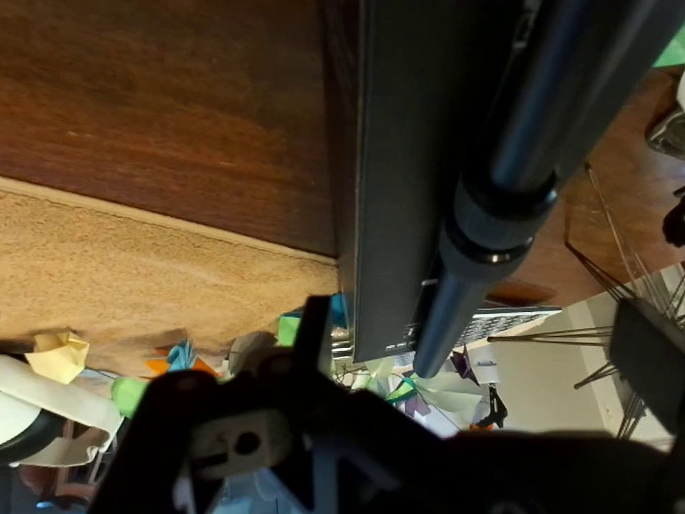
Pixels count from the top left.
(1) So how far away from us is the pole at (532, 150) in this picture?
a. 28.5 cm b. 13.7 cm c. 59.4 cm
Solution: b
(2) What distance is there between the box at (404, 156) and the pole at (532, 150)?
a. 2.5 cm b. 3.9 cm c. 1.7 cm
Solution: b
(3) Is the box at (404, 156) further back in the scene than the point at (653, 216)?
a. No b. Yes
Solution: a
